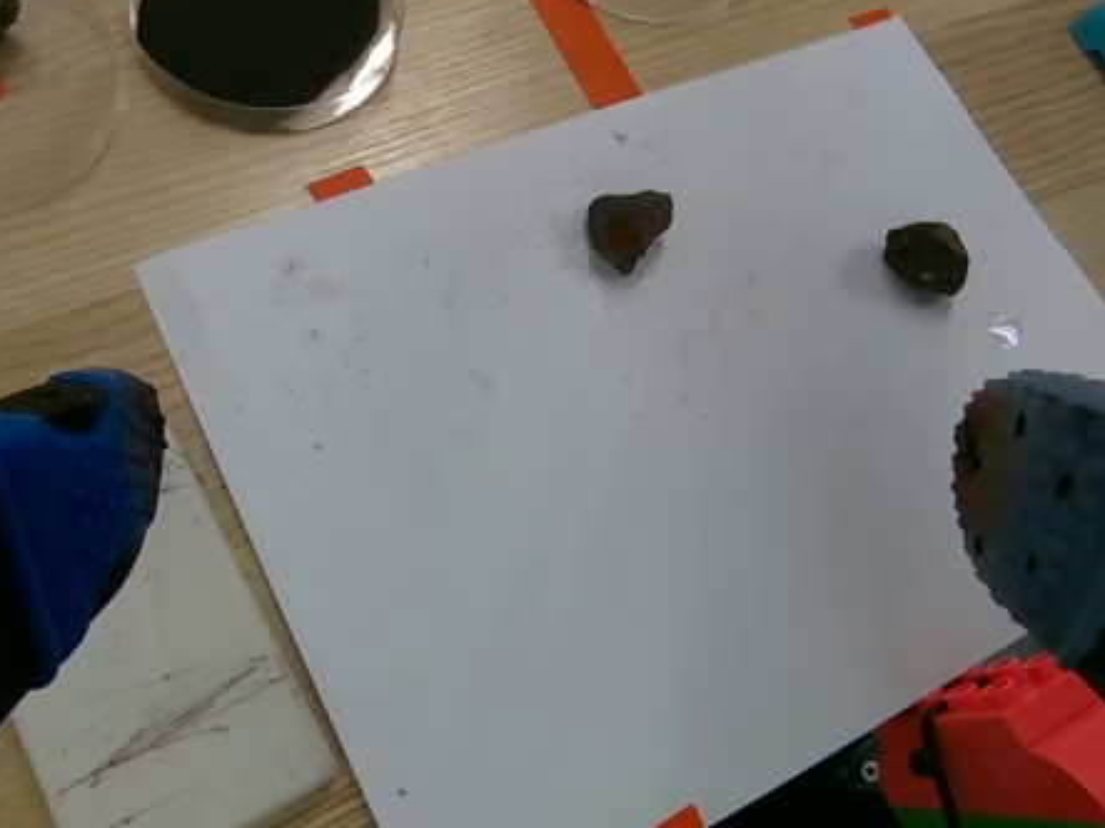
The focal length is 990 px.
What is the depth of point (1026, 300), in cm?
33.5
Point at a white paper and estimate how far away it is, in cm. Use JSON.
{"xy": [545, 557], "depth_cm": 27.3}
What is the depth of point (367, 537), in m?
0.265
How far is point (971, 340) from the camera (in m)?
0.325
